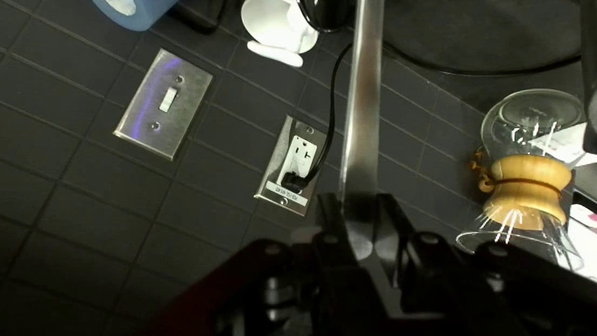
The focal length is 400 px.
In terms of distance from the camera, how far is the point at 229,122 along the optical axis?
459 mm

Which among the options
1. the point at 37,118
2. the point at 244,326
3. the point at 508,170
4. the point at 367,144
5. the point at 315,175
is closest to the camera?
the point at 244,326

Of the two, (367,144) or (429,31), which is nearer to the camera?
(367,144)

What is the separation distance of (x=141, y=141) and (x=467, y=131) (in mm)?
463

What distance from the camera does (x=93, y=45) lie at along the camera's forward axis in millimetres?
417

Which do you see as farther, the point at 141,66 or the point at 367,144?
the point at 141,66

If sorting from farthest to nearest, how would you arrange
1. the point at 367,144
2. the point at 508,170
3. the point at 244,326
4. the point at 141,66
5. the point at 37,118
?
1. the point at 508,170
2. the point at 141,66
3. the point at 37,118
4. the point at 367,144
5. the point at 244,326

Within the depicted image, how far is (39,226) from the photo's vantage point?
1.202 ft

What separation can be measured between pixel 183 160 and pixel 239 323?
1.156ft

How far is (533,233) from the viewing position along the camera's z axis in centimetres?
54.8

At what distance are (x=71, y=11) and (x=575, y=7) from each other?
20.49 inches

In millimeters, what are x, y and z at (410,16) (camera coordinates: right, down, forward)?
(137, -186, 497)

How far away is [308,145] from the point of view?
488 millimetres

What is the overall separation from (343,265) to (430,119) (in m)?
0.517

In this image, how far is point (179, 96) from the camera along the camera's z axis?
1.438 ft

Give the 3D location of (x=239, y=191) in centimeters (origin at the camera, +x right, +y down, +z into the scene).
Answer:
(-6.7, 2.6, 44.8)

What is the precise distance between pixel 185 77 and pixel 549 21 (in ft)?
1.319

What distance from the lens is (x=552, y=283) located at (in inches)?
4.17

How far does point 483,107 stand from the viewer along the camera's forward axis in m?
0.611

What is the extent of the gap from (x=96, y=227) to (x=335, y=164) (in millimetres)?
278

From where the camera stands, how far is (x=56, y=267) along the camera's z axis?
365mm

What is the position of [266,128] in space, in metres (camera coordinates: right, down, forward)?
(-0.039, -0.047, 0.476)

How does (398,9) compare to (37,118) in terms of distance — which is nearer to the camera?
(37,118)
